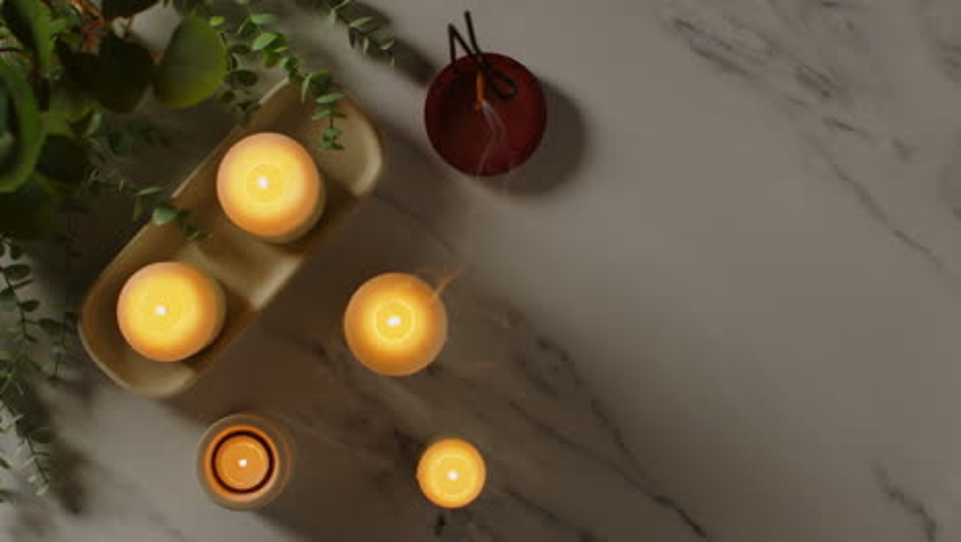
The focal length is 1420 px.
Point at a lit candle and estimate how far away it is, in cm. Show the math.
Position in the image: (169, 311)
Edge pixels: (118, 317), (222, 304)
Apparent span = √((222 − 118)² + (317 − 304)²) = 105 px
Physical span ≈ 6.9 cm
Depth = focal length × physical span / apparent span = 1420 × 6.9 / 105 = 93.3 cm
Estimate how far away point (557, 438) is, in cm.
101.0
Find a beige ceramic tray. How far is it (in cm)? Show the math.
Position in the image: (228, 245)
Edge pixels: (101, 368), (364, 113)
Apparent span = √((364 − 101)² + (368 − 113)²) = 366 px
Physical span ≈ 25.0 cm
Depth = focal length × physical span / apparent span = 1420 × 25.0 / 366 = 97.0 cm
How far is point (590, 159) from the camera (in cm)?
100.9
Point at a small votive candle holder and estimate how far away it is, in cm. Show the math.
Position in the image: (245, 460)
Edge pixels: (204, 489), (286, 430)
Apparent span = √((286 − 204)² + (489 − 430)²) = 101 px
Physical span ≈ 6.9 cm
Depth = focal length × physical span / apparent span = 1420 × 6.9 / 101 = 97.0 cm
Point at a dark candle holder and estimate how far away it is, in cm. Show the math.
Position in the image: (483, 109)
Edge pixels: (465, 15), (502, 173)
Apparent span = √((502 − 465)² + (173 − 15)²) = 162 px
Physical span ≈ 11.4 cm
Depth = focal length × physical span / apparent span = 1420 × 11.4 / 162 = 99.9 cm
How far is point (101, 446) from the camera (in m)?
1.01
